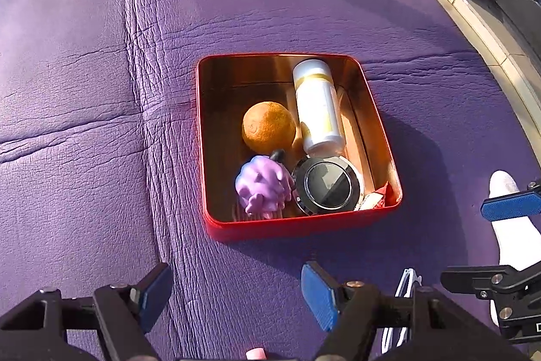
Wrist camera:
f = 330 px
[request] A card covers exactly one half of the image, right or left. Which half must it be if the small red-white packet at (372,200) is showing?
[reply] left
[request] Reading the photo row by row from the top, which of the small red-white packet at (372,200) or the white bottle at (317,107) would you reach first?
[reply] the white bottle
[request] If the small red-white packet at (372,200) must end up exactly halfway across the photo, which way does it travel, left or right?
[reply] left
